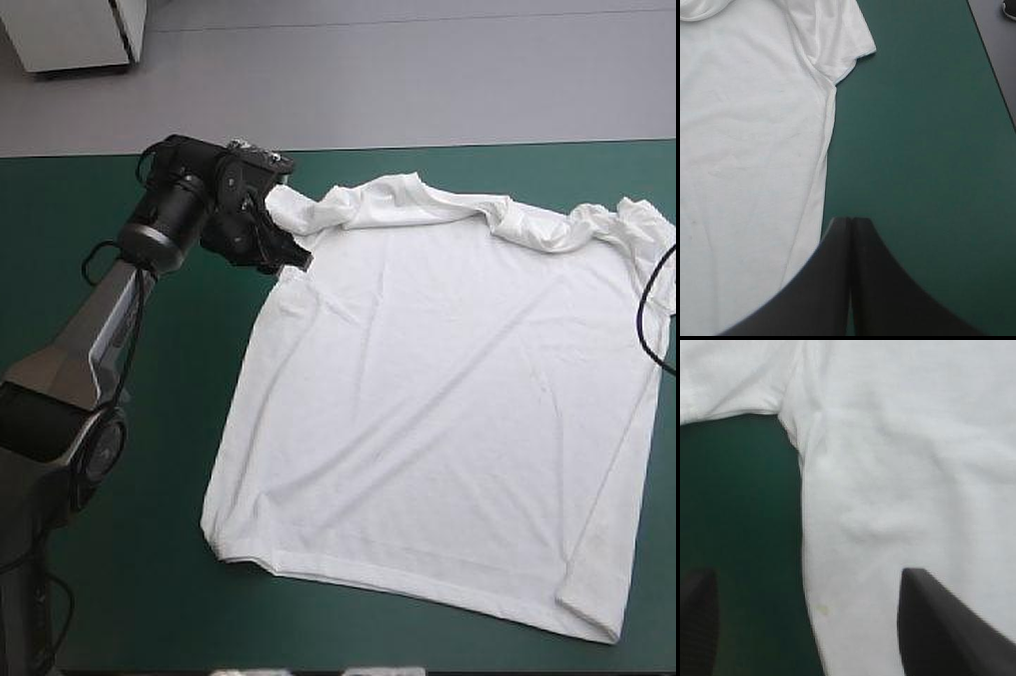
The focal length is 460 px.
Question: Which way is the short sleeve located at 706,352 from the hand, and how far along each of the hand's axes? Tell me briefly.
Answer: Travel 5.1 cm to the left, 4.8 cm up and 14.3 cm forward.

